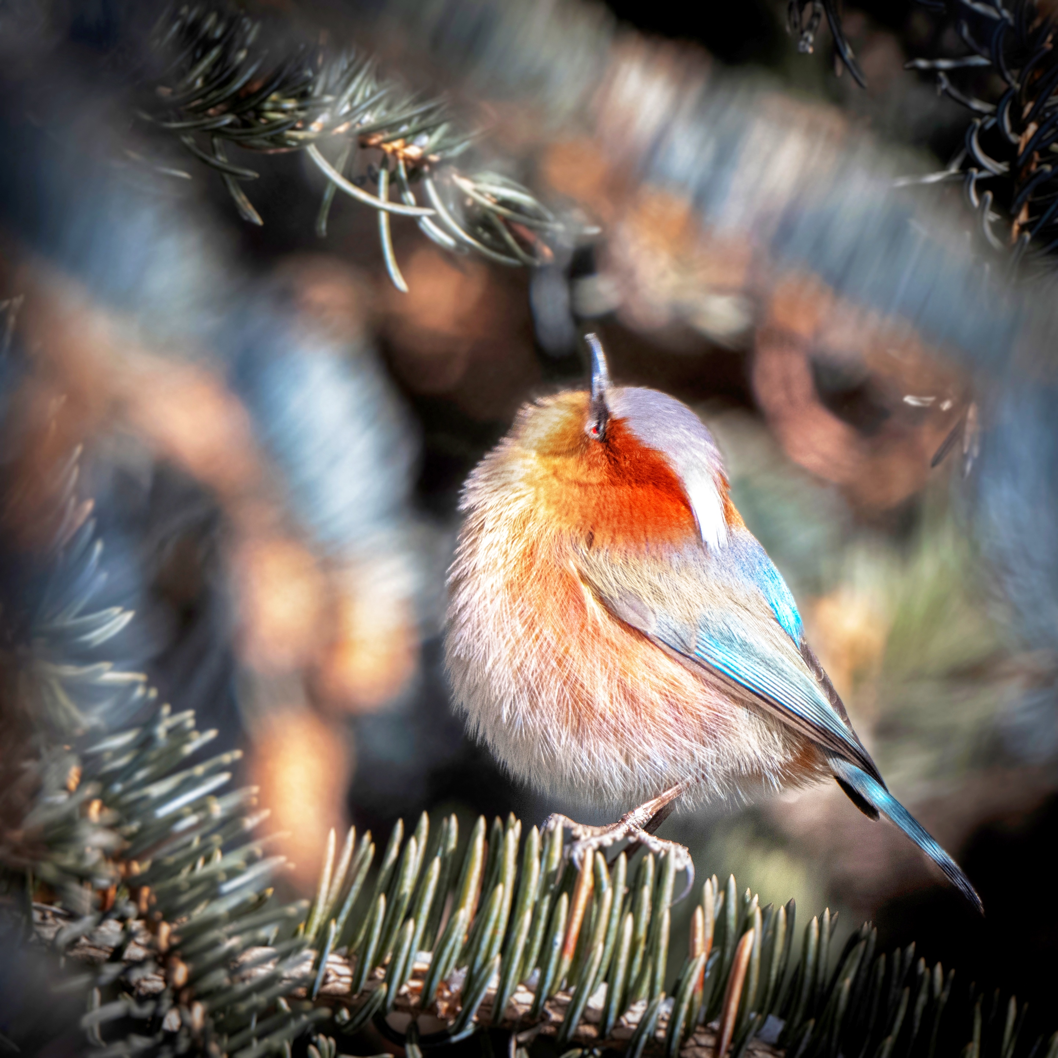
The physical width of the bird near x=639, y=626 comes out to 5 cm.
